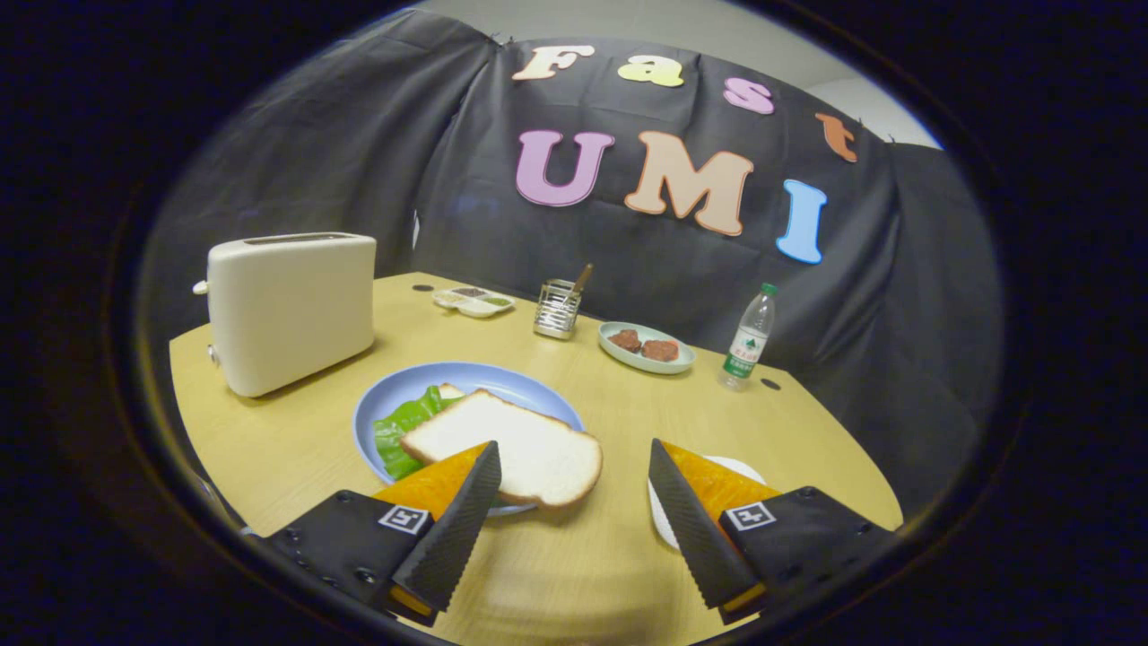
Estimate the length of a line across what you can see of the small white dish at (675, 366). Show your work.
Real size ≈ 22.1 cm
Opposite edges: (598, 333), (692, 364)
Size in pixels = sqrt((692 - 598)^2 + (364 - 333)^2) = 99 px
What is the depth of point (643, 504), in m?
0.231
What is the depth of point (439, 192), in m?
0.850
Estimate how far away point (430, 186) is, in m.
0.835
